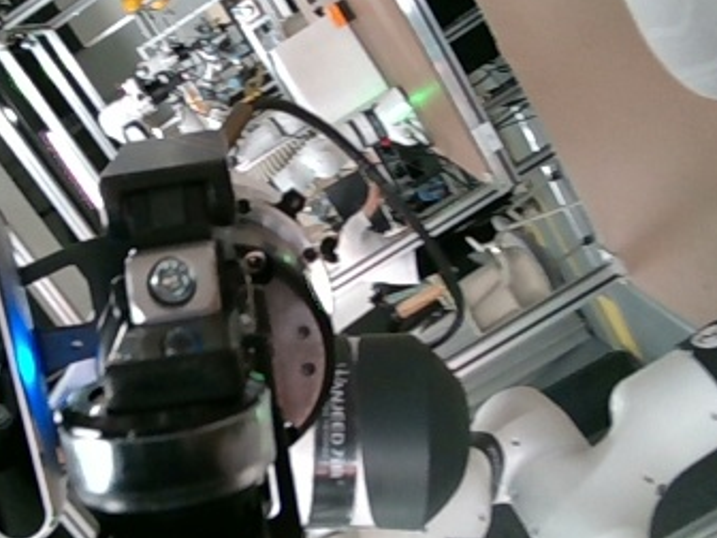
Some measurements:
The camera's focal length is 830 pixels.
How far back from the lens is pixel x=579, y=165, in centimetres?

Depth: 148.5 centimetres.

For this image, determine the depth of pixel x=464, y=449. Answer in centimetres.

Estimated at 46.6 centimetres.

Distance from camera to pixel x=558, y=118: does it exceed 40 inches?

yes

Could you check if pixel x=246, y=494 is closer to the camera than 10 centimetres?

no

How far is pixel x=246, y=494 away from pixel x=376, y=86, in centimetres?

It comes to 286.8 centimetres.

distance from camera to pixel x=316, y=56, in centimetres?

I'd say 299.0 centimetres.

